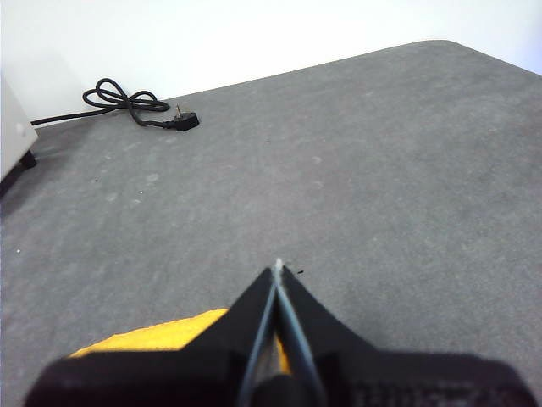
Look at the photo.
Pick the farther one: the spot at pixel x=361, y=201 or the spot at pixel x=515, y=19.
Answer: The spot at pixel x=515, y=19 is further away.
Work out which of the spot at pixel x=15, y=94 and the spot at pixel x=399, y=243 is closer to the camera.
Answer: It's the spot at pixel x=399, y=243.
Report the point-to-point distance between the spot at pixel x=142, y=26 and the spot at pixel x=399, y=243.
Answer: approx 57.1 centimeters
Range to the spot at pixel x=121, y=14?
Answer: The depth is 62.6 centimeters.
In the actual world, the spot at pixel x=515, y=19 is how far from the spot at pixel x=121, y=14?
Answer: Somewhere around 70.0 centimeters.
what is distance of the spot at pixel x=155, y=248 to the camera
Answer: The depth is 34.6 centimeters.
please estimate depth for the spot at pixel x=142, y=26
Answer: Close to 64.1 centimeters.
